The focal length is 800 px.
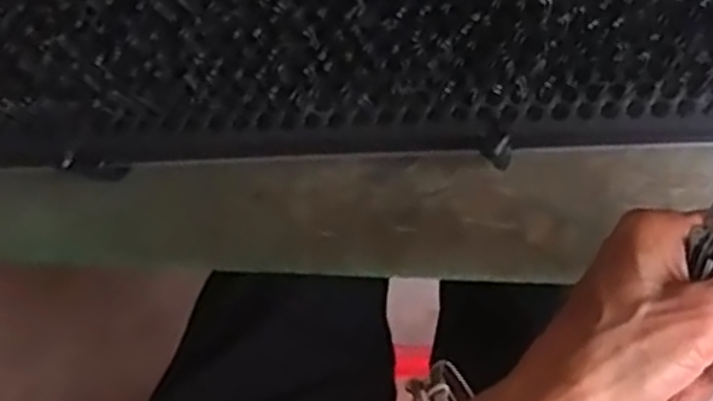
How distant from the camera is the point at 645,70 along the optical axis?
1.154 feet

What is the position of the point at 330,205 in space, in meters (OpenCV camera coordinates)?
(-0.012, 0.002, 0.462)

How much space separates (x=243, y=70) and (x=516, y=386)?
0.668 ft

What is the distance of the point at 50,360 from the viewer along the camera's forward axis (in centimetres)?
119.1

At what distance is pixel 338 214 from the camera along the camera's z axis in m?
0.461

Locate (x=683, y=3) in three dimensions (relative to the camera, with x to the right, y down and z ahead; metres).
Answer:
(0.148, -0.089, 0.339)

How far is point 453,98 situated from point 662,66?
101 mm

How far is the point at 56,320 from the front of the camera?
1.184 m

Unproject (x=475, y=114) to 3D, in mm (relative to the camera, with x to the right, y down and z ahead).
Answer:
(57, -41, 380)

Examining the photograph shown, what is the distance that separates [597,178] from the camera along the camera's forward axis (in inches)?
16.86

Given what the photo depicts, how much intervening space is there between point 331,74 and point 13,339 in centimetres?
92.3

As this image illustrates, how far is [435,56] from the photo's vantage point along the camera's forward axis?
1.226 feet

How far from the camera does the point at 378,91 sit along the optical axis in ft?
1.277

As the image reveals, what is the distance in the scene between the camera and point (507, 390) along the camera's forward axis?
0.932 feet

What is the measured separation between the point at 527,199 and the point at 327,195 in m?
0.112

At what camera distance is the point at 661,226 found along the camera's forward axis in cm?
29.5
